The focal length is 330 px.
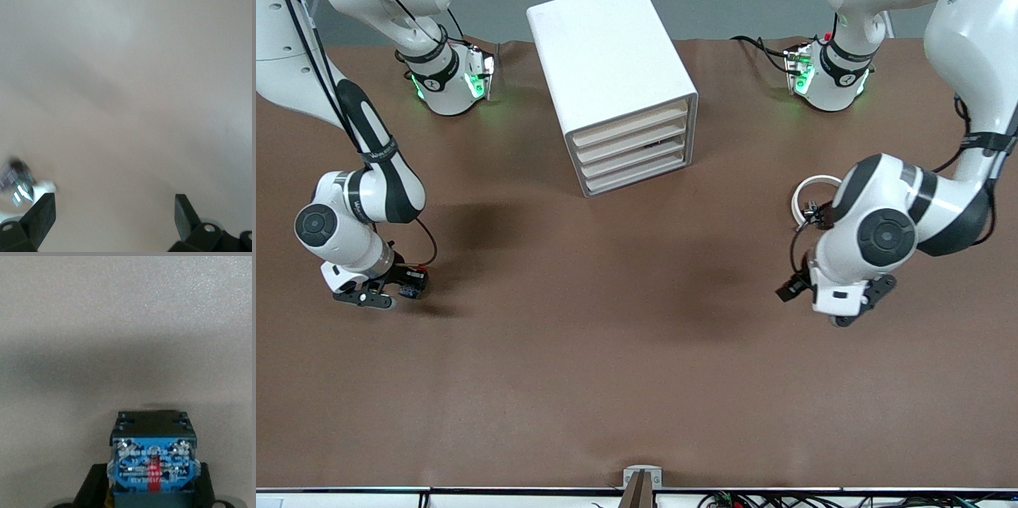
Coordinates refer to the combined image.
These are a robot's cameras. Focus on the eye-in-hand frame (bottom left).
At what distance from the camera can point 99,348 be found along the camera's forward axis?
160mm

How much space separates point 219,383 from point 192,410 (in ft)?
0.062

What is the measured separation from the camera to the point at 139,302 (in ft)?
0.503

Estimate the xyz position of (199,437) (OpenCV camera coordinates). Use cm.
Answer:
(3.6, 2.7, 16.2)

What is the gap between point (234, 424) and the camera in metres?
0.159

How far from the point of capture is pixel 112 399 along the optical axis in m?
0.163

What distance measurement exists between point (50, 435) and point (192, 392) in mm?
73

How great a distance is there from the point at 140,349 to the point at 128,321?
0.047ft

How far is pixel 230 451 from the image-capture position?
0.162 metres

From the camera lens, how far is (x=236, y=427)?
0.524ft

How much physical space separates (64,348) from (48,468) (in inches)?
2.38

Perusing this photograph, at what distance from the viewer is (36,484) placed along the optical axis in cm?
17.6

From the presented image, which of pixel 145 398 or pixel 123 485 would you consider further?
pixel 145 398

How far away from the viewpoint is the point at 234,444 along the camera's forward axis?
0.529ft

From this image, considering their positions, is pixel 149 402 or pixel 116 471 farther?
pixel 149 402

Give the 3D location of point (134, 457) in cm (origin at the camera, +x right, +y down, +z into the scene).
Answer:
(0.4, 2.9, 13.2)

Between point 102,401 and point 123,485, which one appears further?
point 102,401

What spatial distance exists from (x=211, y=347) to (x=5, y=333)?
0.319 feet

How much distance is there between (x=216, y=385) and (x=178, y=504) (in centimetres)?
5.7

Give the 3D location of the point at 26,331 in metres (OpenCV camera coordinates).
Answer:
(-0.046, -0.024, 0.162)

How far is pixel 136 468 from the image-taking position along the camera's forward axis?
0.436 ft
